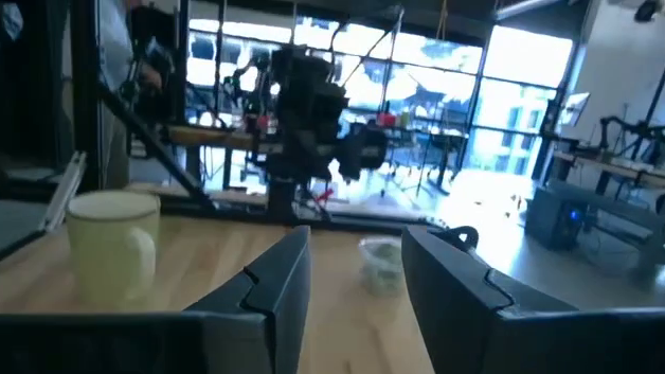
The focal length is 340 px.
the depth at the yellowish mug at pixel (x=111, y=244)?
36.2 cm
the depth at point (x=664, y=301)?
250.9 cm
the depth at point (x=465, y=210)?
391.7 cm
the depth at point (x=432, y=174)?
442.8 cm
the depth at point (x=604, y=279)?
273.7 cm
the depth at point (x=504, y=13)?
419.6 cm
